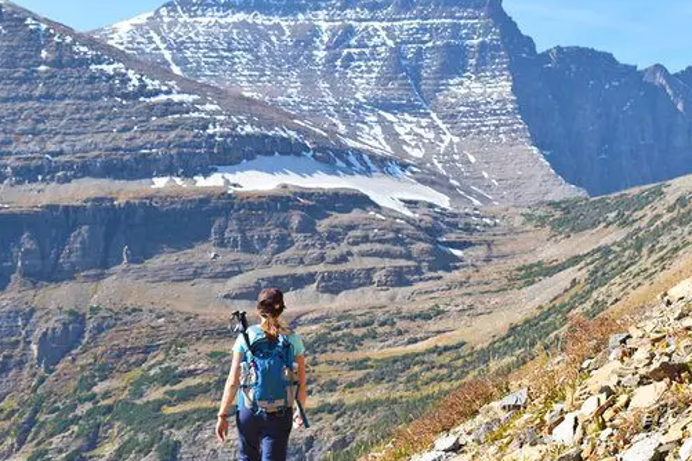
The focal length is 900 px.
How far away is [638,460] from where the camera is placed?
9.09 metres

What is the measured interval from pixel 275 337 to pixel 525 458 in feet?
11.7

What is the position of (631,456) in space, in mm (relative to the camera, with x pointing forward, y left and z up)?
(9266, -2975, -2350)

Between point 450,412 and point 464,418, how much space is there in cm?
57

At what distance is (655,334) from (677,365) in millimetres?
2442

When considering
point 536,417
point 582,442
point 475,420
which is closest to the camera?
point 582,442

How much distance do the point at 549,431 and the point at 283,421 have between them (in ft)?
11.6

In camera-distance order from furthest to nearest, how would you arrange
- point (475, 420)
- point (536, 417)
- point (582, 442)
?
point (475, 420), point (536, 417), point (582, 442)

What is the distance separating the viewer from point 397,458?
16.0 metres

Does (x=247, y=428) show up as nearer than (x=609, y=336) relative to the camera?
Yes

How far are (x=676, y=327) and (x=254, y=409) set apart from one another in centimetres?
627

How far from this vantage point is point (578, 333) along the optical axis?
16140 mm

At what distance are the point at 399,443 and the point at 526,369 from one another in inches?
162

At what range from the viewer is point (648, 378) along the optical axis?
11.1 meters

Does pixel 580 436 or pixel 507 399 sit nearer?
pixel 580 436

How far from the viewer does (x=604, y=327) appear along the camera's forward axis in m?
15.8

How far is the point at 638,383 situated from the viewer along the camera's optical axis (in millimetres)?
11153

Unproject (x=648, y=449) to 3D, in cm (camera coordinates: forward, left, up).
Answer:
(919, -312, -226)

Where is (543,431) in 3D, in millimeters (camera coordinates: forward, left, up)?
(12025, -2663, -2710)

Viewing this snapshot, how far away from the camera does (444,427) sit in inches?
654

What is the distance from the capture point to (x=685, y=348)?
11655mm

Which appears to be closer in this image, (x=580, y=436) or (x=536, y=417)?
(x=580, y=436)

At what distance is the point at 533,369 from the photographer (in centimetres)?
1767
